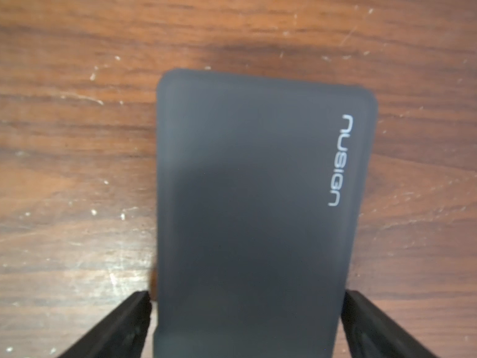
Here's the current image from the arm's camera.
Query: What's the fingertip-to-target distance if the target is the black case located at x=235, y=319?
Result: around 0.020 m
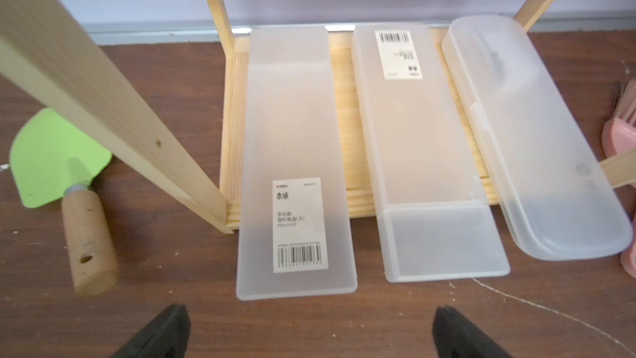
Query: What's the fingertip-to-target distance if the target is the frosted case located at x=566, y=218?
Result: around 0.197 m
